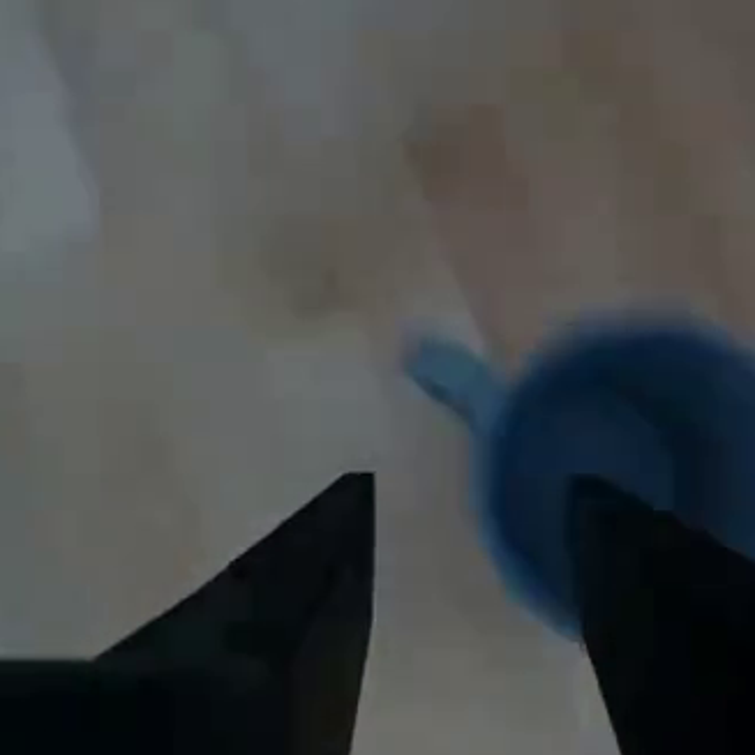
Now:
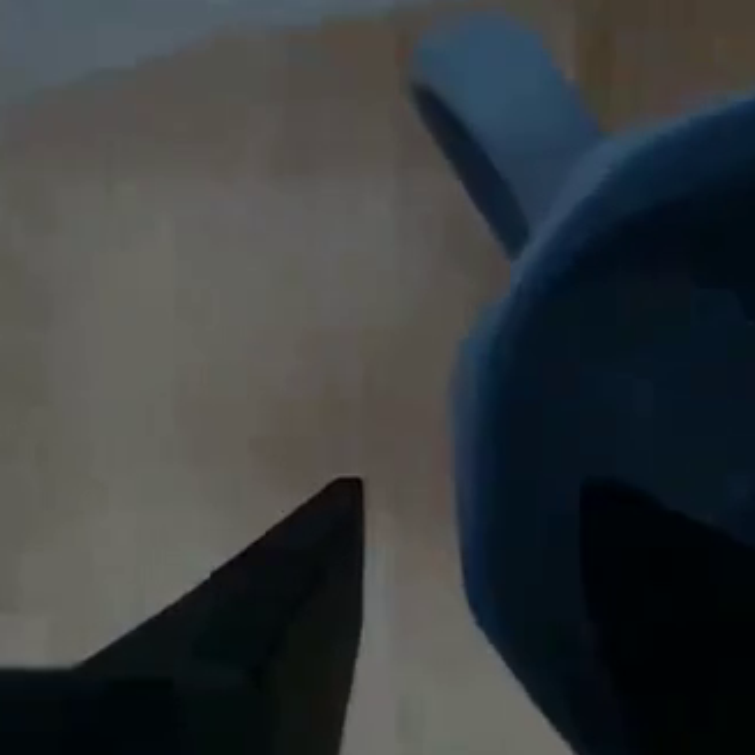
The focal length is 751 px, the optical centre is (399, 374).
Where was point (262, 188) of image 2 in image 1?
[315, 458]
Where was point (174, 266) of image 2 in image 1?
[278, 524]
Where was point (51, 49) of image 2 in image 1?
[164, 422]
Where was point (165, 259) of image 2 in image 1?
[271, 521]
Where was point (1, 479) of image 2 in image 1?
hidden
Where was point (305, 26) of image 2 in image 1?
[308, 357]
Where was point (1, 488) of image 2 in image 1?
hidden
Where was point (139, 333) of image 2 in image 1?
hidden
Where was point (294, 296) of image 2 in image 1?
hidden
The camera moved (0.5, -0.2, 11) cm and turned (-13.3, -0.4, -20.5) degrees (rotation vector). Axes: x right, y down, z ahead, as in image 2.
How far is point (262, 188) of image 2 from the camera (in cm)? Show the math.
In image 1: (315, 458)
Lens distortion: small
Corrected for the turn = (315, 458) rotated by (13.3, 0.4, 20.5) degrees = (327, 252)
Shift in x = 327 − 262 = 65 px
Pixels from centre = 327 − 399 = -72 px
Depth = (focal length × move right − pixels from centre × move ahead) ÷ shift = (751 × 0.5 − (-72) × 11) ÷ 65 = (375.5 − (-792)) ÷ 65 = 1167.5 ÷ 65 = 18.0 cm
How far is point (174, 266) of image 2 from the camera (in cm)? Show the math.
In image 1: (278, 524)
Lens distortion: small
Corrected for the turn = (278, 524) rotated by (13.3, 0.4, 20.5) degrees = (271, 301)
Shift in x = 271 − 174 = 97 px
Pixels from centre = 271 − 399 = -128 px
Depth = (focal length × move right − pixels from centre × move ahead) ÷ shift = (751 × 0.5 − (-128) × 11) ÷ 97 = (375.5 − (-1408)) ÷ 97 = 1783.5 ÷ 97 = 18.4 cm
